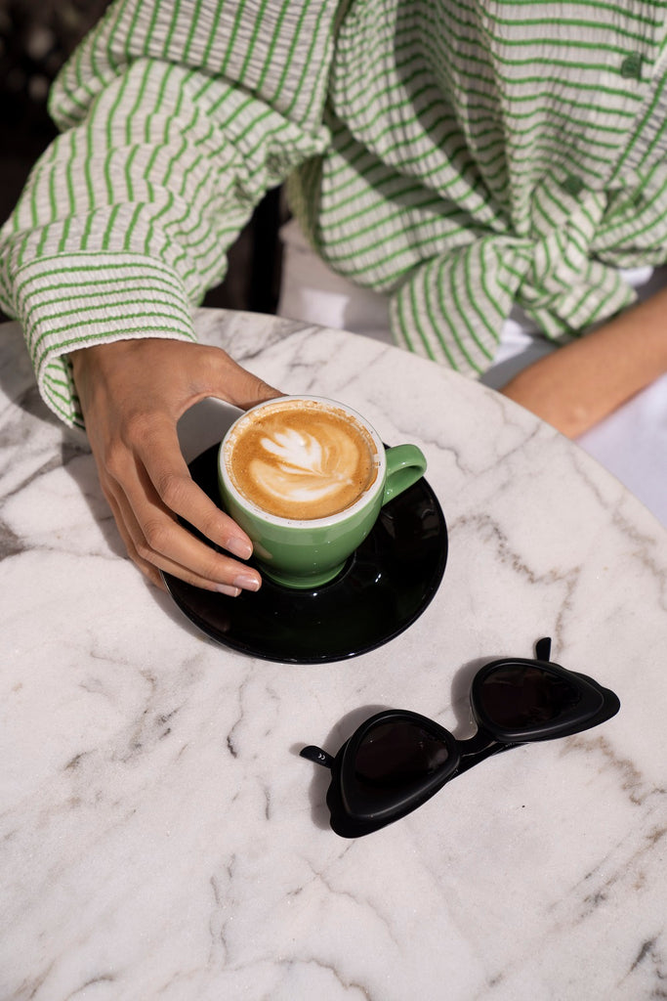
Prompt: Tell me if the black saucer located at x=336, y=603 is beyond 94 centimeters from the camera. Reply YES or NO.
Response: NO

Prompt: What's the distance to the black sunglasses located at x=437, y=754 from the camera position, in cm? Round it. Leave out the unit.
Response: 51

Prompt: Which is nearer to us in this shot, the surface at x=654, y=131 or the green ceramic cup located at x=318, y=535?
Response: green ceramic cup located at x=318, y=535

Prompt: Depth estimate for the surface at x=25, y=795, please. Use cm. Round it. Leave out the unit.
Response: 51

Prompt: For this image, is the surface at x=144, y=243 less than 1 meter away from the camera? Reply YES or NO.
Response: YES

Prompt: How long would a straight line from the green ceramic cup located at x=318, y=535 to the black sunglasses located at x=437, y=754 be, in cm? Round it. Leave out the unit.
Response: 12

